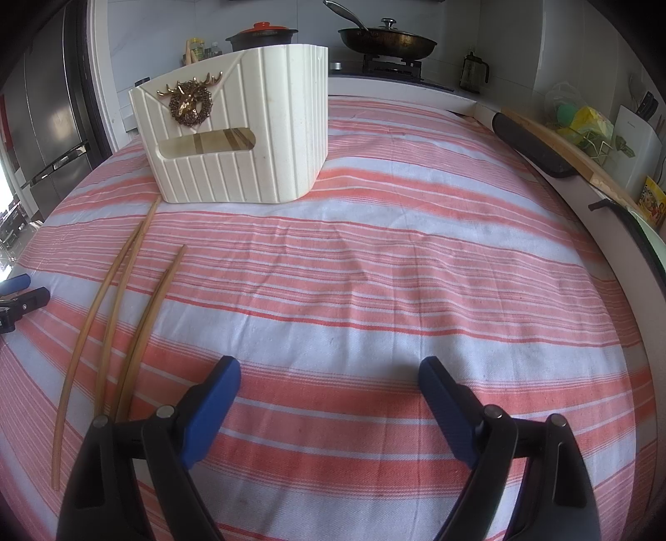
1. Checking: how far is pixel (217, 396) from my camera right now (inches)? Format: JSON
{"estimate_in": 3.2}
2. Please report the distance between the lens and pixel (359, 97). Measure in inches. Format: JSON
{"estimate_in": 18.3}
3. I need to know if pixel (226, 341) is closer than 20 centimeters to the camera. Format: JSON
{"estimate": true}
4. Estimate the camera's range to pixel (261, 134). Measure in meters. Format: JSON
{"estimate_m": 0.144}
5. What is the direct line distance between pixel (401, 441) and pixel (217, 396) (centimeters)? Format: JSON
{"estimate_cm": 7.7}
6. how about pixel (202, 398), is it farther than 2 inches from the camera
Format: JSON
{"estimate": true}
